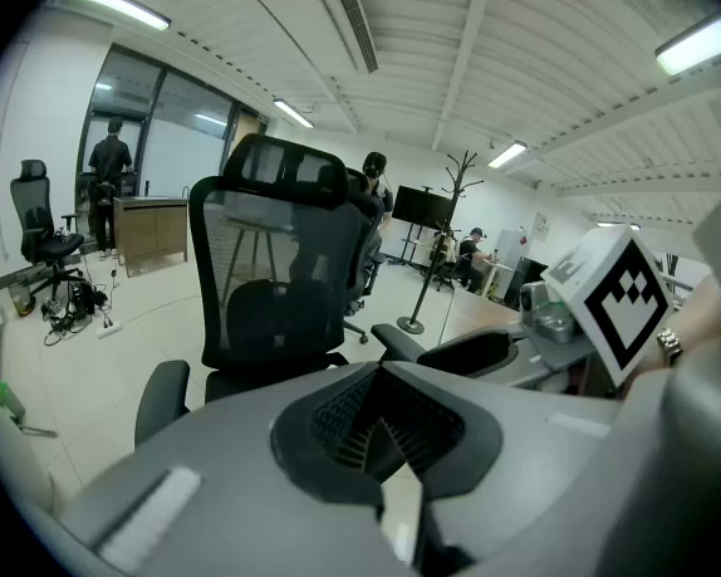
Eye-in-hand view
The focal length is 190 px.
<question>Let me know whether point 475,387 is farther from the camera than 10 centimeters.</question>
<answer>nope</answer>
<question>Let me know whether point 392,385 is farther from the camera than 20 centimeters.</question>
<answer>nope</answer>
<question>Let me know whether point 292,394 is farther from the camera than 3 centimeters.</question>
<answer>yep</answer>
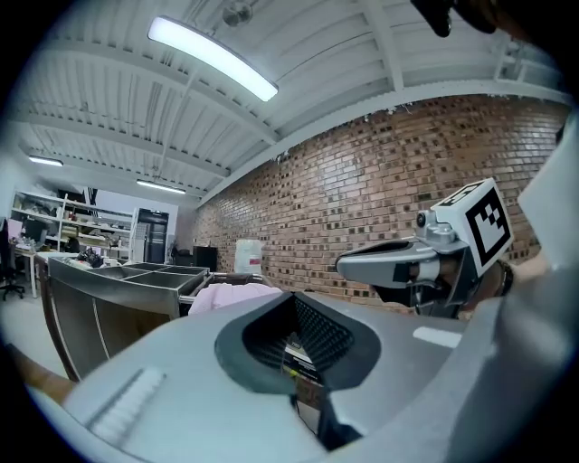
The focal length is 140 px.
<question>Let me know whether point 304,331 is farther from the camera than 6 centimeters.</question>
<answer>yep</answer>
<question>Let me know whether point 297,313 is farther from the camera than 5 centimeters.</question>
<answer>yep</answer>
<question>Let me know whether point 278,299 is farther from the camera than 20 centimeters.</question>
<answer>nope</answer>
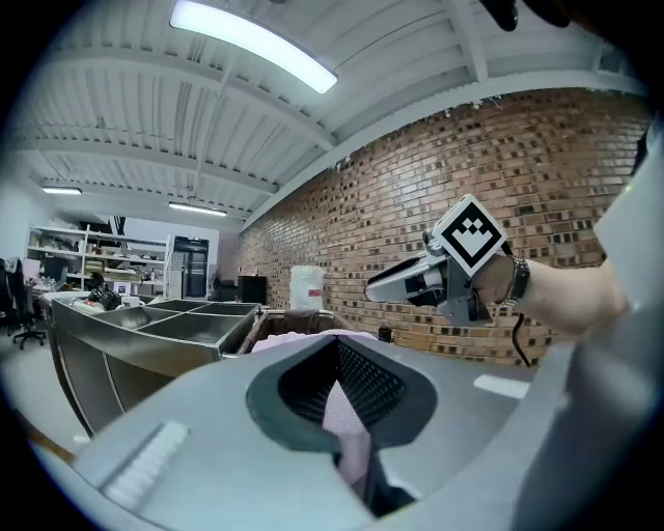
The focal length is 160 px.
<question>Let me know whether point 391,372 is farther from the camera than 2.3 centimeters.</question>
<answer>yep</answer>
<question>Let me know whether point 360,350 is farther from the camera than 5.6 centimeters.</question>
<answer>yep</answer>
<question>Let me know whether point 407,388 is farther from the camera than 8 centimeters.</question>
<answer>nope</answer>
